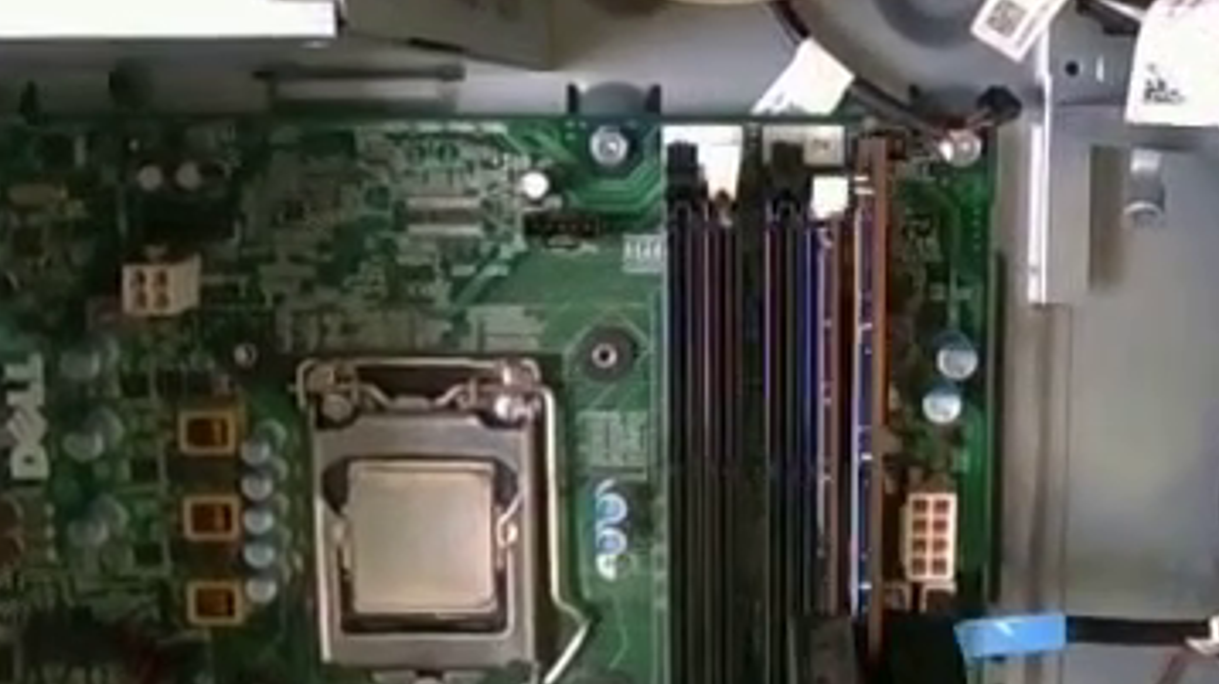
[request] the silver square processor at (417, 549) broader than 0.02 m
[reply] Yes
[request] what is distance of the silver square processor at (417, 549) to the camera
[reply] Maybe 11.0 in.
